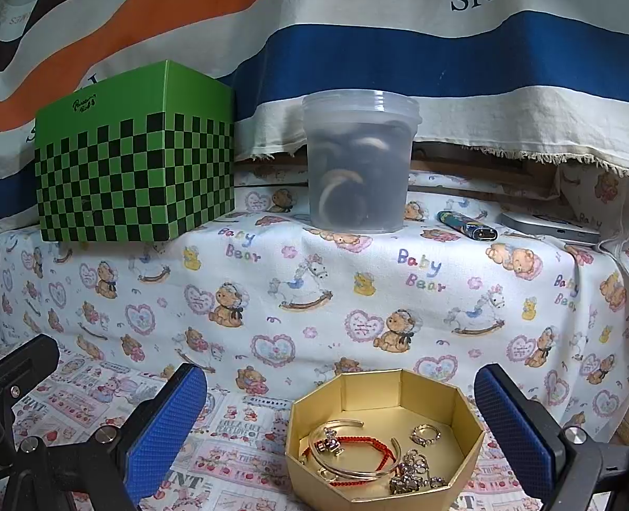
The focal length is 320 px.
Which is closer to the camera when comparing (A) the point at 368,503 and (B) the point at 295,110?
(A) the point at 368,503

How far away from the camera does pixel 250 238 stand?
0.743ft

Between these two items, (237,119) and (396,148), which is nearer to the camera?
(396,148)

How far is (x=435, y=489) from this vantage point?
117 millimetres

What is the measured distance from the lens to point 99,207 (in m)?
0.214

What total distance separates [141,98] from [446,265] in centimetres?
24.4

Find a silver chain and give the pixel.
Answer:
(412, 475)

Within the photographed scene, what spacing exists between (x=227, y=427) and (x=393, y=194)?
21.8 cm

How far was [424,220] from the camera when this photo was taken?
0.292 m

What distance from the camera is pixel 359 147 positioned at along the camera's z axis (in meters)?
0.213

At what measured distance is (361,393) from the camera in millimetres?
234

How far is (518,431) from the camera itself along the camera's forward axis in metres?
0.061

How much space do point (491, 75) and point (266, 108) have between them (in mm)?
194

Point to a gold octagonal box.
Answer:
(467, 449)

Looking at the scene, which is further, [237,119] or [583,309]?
[237,119]

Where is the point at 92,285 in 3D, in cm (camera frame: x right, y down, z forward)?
(-21.9, 2.6, 26.1)

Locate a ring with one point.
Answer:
(426,435)

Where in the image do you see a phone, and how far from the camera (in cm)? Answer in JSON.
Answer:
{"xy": [551, 229], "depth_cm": 22.3}

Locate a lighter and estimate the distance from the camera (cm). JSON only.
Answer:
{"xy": [467, 226], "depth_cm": 23.1}

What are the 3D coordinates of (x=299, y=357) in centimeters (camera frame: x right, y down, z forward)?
(-1.3, 8.0, 24.3)

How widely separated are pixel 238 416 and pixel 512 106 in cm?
32.9

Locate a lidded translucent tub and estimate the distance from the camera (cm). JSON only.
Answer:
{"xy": [360, 163], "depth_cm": 21.8}

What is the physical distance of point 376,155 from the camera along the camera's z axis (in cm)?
21.5
